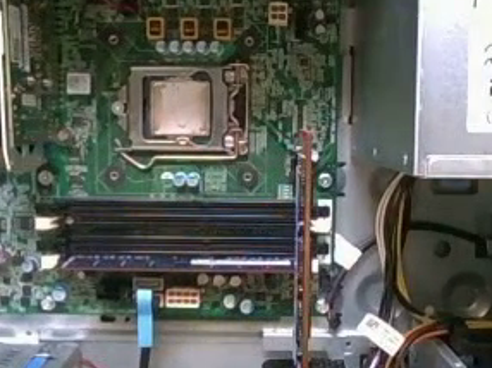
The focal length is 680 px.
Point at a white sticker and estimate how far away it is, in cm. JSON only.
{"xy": [382, 334], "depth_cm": 36.8}
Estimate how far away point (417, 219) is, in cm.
39.7
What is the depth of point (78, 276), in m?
0.389
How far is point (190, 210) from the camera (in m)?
0.382
